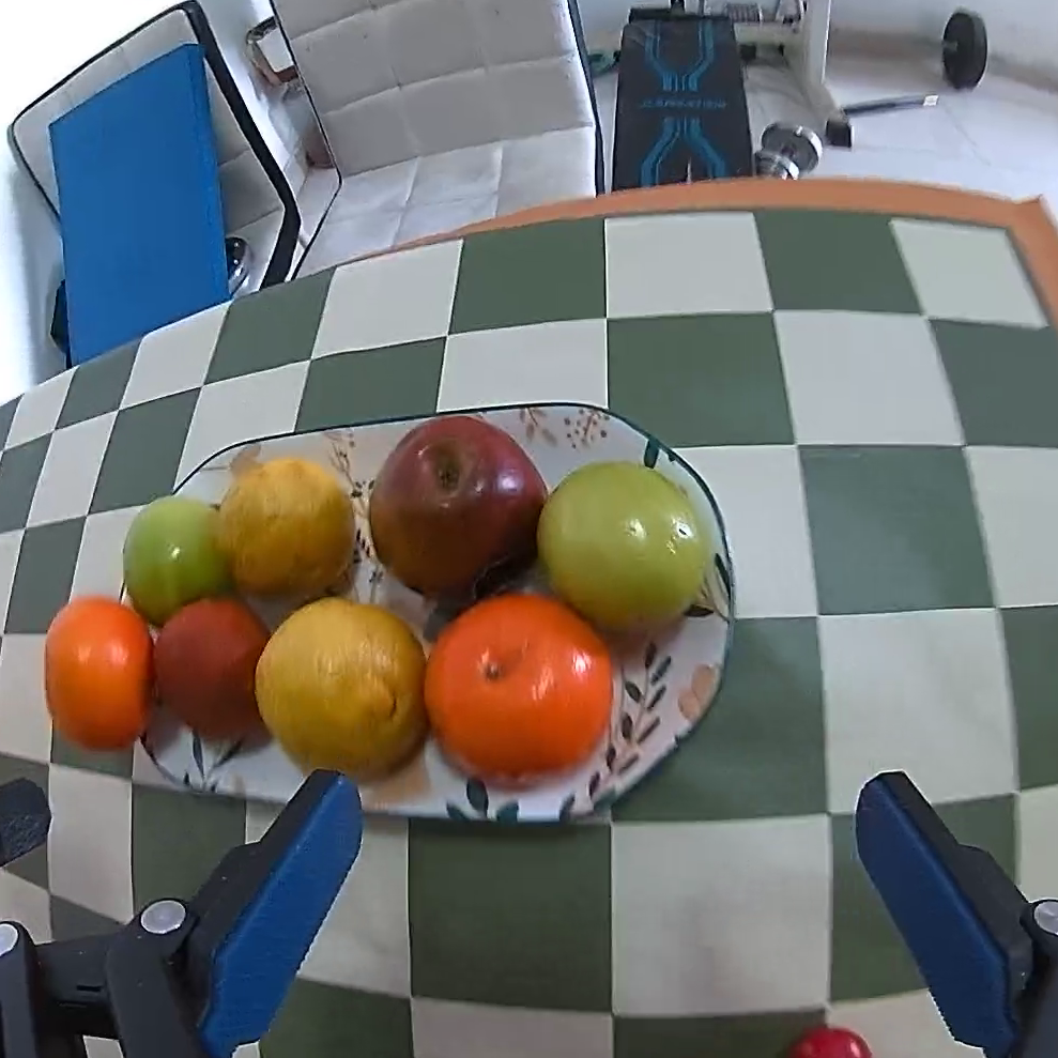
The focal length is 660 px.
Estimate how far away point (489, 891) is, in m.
0.225
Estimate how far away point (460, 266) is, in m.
0.315
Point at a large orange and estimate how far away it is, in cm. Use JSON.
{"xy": [96, 672], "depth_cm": 18.8}
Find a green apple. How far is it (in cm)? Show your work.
Position in the image: (624, 543)
Edges: (592, 461), (664, 631)
Span in the image = √((664 - 592)² + (631 - 461)²) = 185 px
Real span ≈ 5.9 cm
Depth = focal length · real span / span in the image = 660 · 5.9 / 185 = 21.0 cm
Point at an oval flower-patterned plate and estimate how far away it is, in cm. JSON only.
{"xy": [696, 702], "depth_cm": 21.1}
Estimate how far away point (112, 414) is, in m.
0.326
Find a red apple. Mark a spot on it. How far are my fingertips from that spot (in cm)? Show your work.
Where the fingertips would meet: at (611, 775), depth ≈ 12.9 cm
Red apple: at (457, 502), depth ≈ 20.2 cm
Forward = object depth - fingertip depth = 20.2 - 12.9 = 7.3 cm
Right of the fingertips ≈ -4.8 cm
Down from the fingertips ≈ -6.5 cm
Straight-line distance = √(forward² + right² + down²) = √(7.3² + (-4.8)² + (-6.5)²) = 10.9 cm
